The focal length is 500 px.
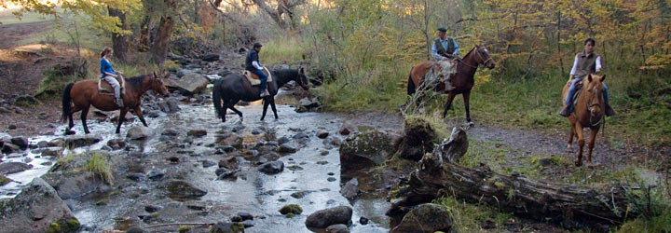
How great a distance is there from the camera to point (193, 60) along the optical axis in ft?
89.5

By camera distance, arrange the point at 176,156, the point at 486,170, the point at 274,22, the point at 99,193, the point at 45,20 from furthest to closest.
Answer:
the point at 45,20
the point at 274,22
the point at 176,156
the point at 99,193
the point at 486,170

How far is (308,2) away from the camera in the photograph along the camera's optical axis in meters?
21.3

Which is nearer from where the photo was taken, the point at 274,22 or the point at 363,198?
the point at 363,198

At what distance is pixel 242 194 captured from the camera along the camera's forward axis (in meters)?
7.77

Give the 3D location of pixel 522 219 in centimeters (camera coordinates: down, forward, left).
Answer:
(123, 593, -223)

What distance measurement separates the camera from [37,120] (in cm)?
1362

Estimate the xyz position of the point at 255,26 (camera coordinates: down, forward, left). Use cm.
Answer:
(-563, 3112, 499)

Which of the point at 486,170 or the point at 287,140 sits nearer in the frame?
the point at 486,170

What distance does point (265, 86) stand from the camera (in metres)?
14.1

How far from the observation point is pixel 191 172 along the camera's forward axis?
8945mm

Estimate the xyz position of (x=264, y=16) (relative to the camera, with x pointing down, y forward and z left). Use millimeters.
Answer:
(-5371, 26641, 3822)

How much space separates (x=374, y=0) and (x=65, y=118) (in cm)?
1124

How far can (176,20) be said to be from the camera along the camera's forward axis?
22234 millimetres

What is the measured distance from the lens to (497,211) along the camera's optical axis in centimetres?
608

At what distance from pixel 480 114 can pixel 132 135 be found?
28.4 ft

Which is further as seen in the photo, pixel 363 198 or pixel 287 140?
pixel 287 140

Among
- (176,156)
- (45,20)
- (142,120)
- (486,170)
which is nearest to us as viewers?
(486,170)

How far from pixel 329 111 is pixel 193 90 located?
6.30 metres

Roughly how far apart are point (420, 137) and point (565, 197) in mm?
3139

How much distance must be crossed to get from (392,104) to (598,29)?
572cm

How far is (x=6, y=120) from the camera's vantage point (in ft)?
43.3

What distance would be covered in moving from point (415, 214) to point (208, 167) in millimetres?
4849
